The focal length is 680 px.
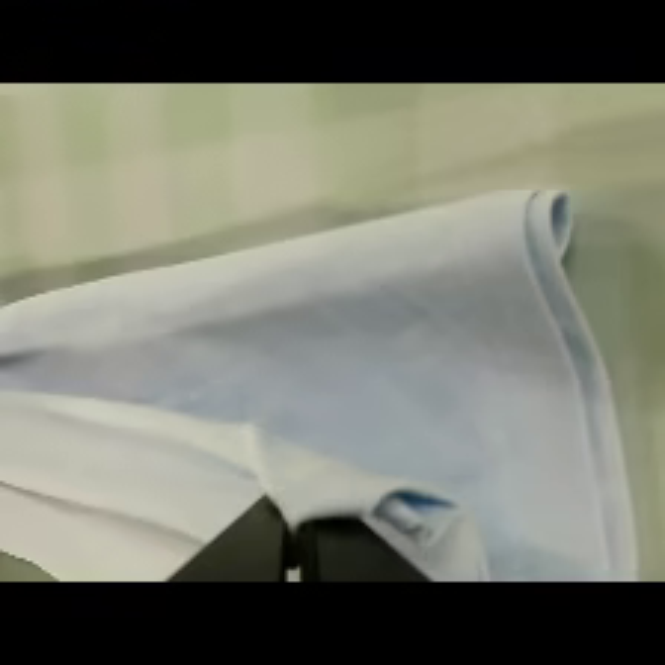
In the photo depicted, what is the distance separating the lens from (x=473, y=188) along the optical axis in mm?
186

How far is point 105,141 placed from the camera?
0.980 feet

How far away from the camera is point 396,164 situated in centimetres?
20.1

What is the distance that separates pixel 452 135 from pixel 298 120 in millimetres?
57

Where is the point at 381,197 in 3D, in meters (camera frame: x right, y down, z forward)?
(0.028, -0.052, 0.207)

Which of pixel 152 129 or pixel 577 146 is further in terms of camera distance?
pixel 152 129

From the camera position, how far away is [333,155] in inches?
8.50

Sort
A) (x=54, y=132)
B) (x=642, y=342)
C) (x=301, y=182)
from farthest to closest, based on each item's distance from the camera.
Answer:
(x=54, y=132), (x=301, y=182), (x=642, y=342)

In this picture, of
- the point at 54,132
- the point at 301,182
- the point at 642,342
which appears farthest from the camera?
the point at 54,132

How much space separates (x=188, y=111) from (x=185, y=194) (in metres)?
0.031

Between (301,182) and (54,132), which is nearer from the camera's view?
(301,182)

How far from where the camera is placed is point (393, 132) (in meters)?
0.199

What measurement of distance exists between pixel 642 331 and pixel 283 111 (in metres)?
0.131

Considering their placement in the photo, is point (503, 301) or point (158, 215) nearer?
point (503, 301)

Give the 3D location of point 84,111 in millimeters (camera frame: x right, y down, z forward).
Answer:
(-91, -116, 305)

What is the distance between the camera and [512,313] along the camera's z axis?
0.181 m

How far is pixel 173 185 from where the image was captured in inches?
10.78

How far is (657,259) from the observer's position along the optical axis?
0.520 ft

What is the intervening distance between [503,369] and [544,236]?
39 millimetres

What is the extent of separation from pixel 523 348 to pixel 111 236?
0.201m

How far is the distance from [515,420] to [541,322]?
1.16 inches

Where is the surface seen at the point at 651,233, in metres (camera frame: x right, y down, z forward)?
(0.084, -0.032, 0.158)

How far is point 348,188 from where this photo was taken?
21.4 centimetres
